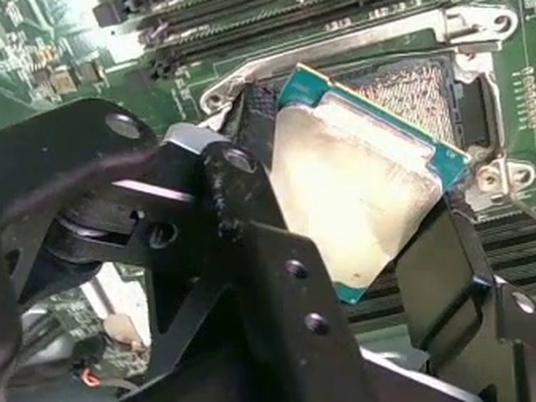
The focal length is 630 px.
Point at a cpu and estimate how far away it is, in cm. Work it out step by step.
Location: (349, 188)
Opposite edges: (279, 108), (412, 234)
Span in pixels = √((412 - 279)² + (234 - 108)²) = 183 px
True span ≈ 4.4 cm
Distance from the camera = focal length · true span / span in pixels = 630 · 4.4 / 183 = 15.1 cm
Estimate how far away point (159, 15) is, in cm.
18.7
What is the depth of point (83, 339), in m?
0.264
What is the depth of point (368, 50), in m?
0.198
